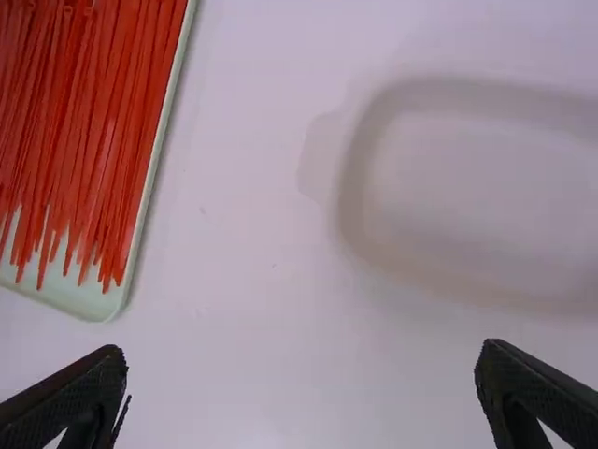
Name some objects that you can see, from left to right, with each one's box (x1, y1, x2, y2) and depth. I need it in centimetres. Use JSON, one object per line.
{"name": "white plastic tray", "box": [0, 0, 198, 322], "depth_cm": 33.4}
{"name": "white plastic tray", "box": [298, 73, 598, 308], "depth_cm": 25.0}

